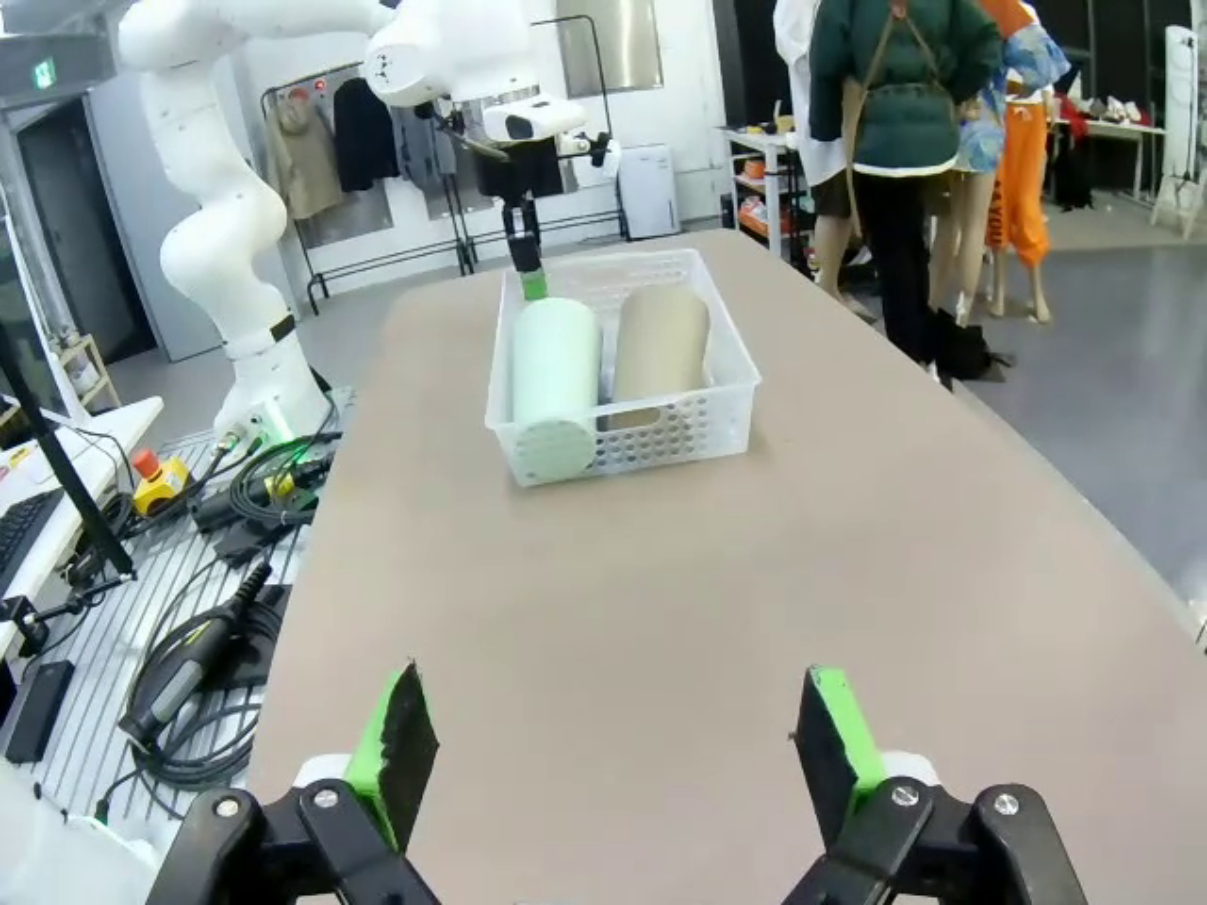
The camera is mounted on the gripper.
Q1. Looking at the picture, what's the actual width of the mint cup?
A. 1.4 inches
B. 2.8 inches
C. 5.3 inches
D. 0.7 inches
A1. B

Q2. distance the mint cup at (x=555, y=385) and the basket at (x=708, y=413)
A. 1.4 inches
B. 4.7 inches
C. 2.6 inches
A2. B

